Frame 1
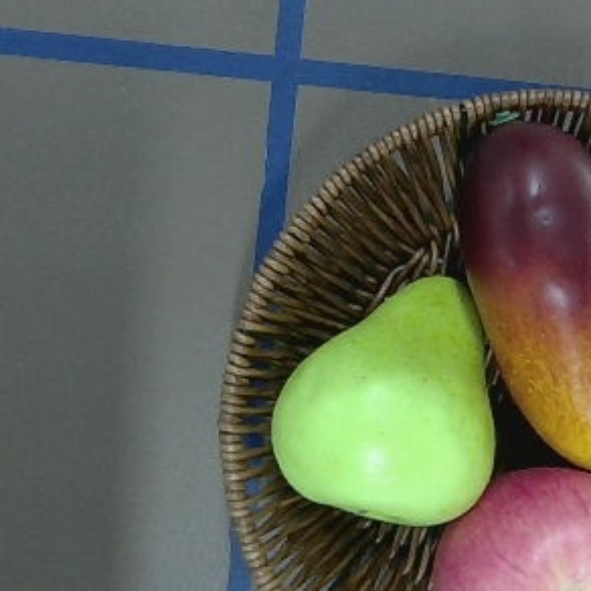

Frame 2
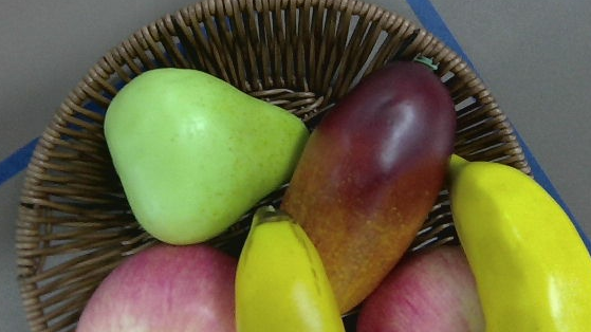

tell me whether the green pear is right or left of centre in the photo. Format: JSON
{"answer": "left"}
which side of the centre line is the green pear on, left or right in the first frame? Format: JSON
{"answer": "right"}
